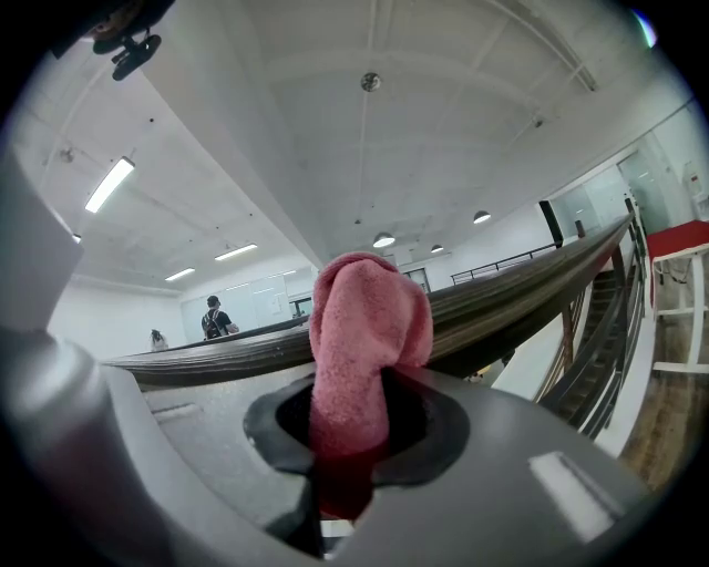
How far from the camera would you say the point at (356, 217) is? Maybe 482.9 cm.
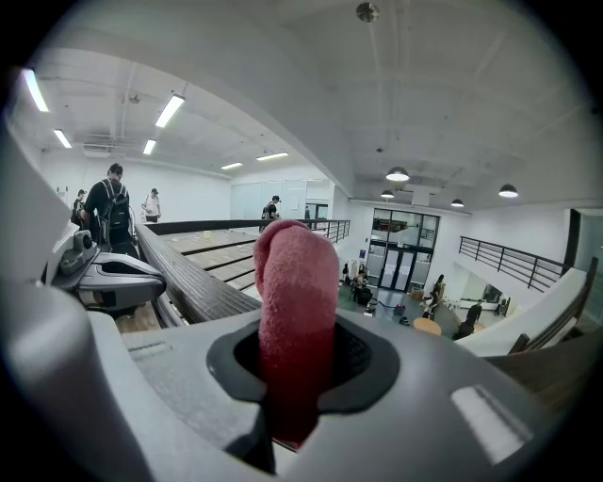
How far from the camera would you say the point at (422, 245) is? Maybe 586.1 cm.
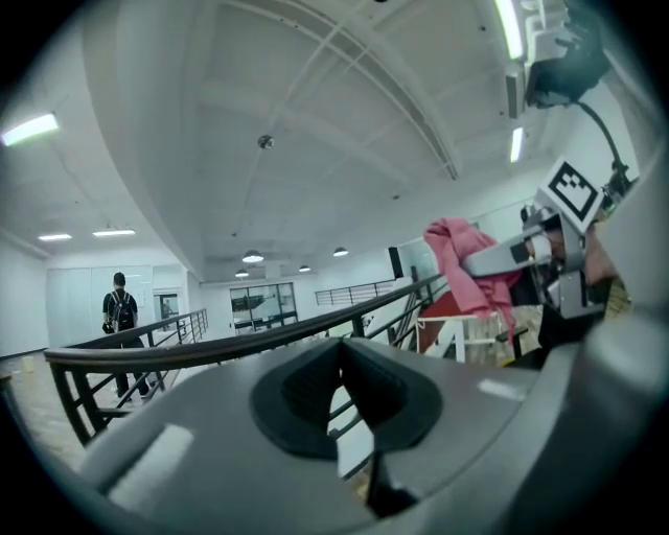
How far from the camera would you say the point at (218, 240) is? Maybe 477.2 cm.
